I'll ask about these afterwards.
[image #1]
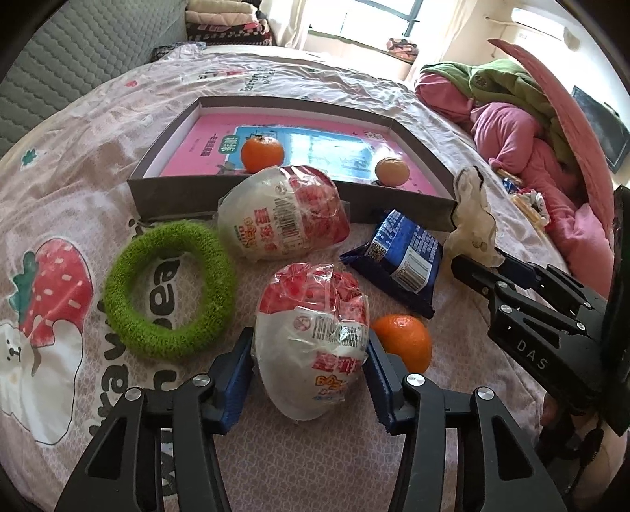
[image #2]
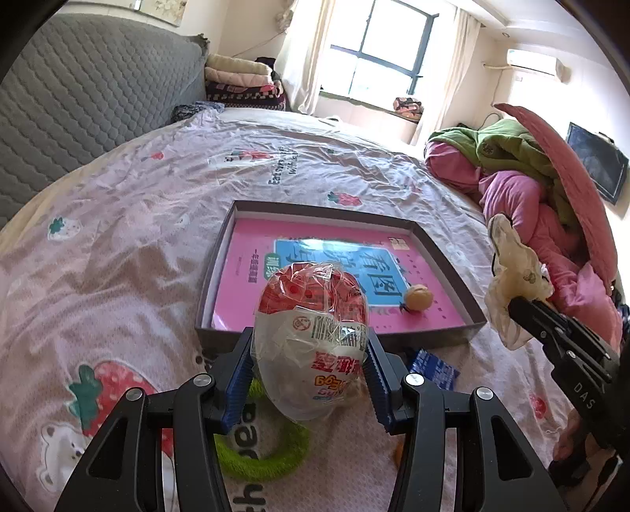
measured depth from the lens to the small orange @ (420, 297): 25 cm
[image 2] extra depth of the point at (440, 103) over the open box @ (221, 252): 179 cm
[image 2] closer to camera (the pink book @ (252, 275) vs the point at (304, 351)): the point at (304, 351)
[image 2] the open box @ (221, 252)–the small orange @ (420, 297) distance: 23 cm
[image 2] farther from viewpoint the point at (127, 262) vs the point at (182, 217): the point at (182, 217)
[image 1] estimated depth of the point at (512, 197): 35 cm
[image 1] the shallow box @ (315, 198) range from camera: 12 cm
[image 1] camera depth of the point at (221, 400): 7 cm
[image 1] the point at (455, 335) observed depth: 15 cm
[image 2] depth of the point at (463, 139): 79 cm
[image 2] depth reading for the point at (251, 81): 133 cm
